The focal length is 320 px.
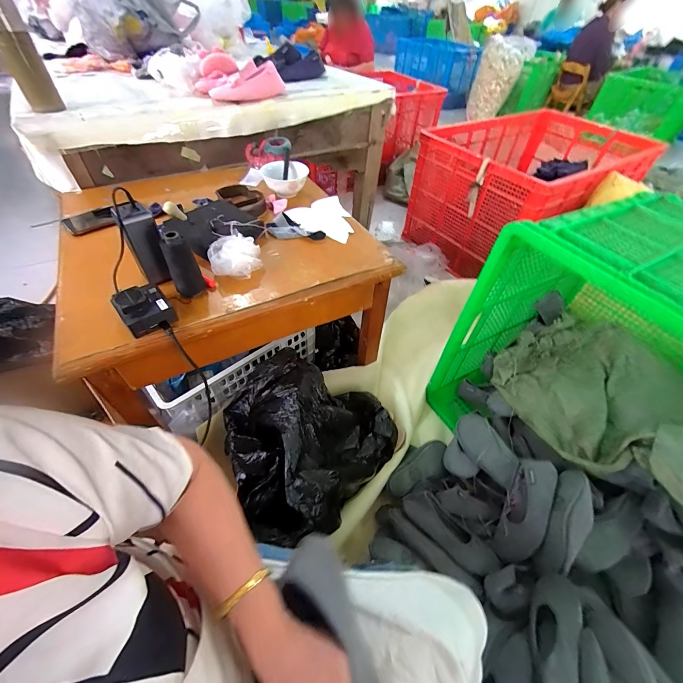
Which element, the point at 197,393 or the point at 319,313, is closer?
the point at 319,313

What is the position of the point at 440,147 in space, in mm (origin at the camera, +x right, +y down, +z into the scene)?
(448, -877, 1432)

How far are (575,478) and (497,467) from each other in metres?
0.167

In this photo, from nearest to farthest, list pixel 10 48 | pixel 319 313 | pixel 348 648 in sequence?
pixel 348 648
pixel 319 313
pixel 10 48

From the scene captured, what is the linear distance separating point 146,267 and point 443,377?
0.874 metres

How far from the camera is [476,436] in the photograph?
0.898 m

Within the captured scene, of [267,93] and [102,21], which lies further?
[102,21]

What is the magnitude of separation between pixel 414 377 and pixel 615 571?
0.682 meters

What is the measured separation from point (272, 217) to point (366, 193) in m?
0.711

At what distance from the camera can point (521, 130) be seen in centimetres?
181.4

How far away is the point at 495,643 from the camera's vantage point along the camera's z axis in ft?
1.955

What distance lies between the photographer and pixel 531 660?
543 millimetres

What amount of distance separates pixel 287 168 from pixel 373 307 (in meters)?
0.441

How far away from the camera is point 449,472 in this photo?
35.02 inches

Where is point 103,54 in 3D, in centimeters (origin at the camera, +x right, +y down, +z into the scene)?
(-93.8, -112.8, 124.9)

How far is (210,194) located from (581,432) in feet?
3.832

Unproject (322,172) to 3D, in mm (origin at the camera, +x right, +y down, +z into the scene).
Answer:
(-121, -1060, 1990)

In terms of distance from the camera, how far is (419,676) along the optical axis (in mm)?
369

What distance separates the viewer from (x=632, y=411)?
0.857 meters

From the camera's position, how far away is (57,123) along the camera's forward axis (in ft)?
2.541

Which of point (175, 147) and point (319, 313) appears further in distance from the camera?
point (175, 147)

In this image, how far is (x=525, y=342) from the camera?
95.3 cm

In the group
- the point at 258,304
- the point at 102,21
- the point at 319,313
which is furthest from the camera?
the point at 102,21
